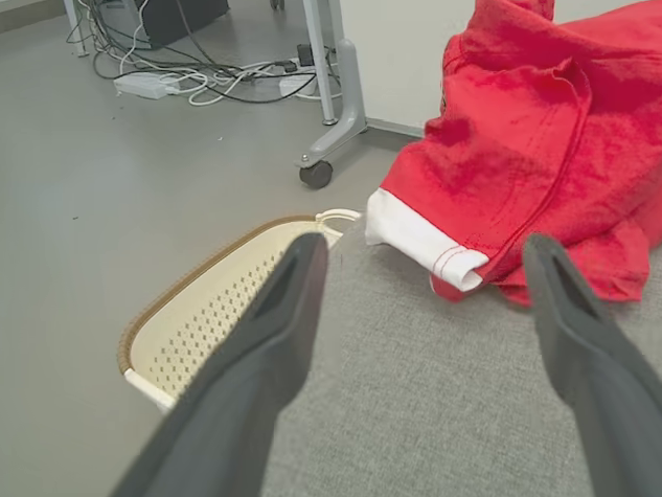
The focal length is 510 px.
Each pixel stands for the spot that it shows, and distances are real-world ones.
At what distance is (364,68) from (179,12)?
107.0 centimetres

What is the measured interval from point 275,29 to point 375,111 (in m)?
0.890

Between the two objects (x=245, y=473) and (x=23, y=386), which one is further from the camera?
(x=23, y=386)

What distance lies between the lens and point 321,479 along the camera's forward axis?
0.698 feet

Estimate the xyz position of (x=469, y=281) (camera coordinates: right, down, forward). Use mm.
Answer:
(62, 16, 228)

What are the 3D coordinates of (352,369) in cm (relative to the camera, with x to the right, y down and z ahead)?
(1.1, 5.6, 24.6)

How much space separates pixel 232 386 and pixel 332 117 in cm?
119.3

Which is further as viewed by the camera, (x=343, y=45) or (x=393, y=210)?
(x=343, y=45)

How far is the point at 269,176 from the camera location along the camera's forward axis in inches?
44.61

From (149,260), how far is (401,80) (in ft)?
1.866

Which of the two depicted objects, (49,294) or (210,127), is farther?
(210,127)

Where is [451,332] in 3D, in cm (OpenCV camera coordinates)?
(5.7, 4.0, 24.2)

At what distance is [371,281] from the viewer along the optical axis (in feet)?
0.934

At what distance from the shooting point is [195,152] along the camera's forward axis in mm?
1275

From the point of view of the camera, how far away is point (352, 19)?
3.150ft

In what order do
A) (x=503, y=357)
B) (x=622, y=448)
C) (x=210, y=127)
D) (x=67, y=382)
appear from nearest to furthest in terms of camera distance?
(x=622, y=448), (x=503, y=357), (x=67, y=382), (x=210, y=127)

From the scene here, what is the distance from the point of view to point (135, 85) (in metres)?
1.616

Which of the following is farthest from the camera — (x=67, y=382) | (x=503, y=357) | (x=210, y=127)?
(x=210, y=127)

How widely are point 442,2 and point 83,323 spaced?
30.87 inches

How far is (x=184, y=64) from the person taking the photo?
1670 millimetres

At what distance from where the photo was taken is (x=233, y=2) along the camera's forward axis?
6.886ft

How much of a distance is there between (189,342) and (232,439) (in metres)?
0.560

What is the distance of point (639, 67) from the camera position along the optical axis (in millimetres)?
214
